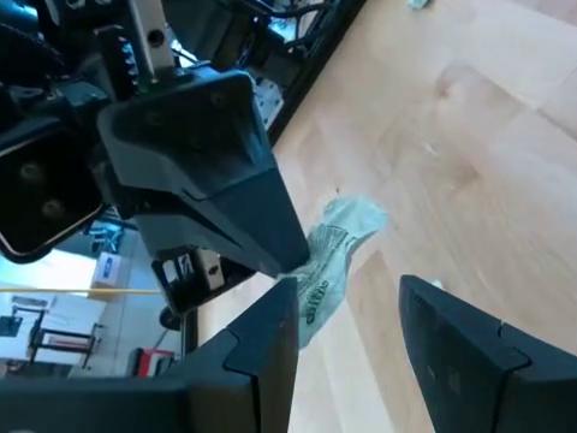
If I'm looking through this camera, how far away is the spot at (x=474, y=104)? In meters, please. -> ~0.261 m
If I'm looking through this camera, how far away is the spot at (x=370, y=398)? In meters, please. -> ~0.259 m
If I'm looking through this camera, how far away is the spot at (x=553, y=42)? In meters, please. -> ~0.222 m
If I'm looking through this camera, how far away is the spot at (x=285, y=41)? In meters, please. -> ~0.502 m
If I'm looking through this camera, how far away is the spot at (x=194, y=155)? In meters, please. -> ~0.142 m
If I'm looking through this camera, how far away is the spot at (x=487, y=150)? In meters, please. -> ~0.240 m
